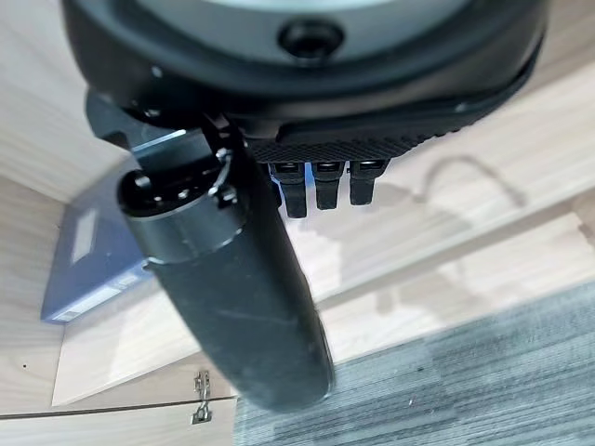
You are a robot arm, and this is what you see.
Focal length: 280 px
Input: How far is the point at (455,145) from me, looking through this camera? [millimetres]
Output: around 238 mm
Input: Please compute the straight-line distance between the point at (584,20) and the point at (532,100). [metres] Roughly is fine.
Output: around 0.08 m
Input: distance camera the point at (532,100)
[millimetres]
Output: around 219 mm
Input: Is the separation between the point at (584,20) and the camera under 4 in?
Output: no
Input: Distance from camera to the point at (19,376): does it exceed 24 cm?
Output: yes
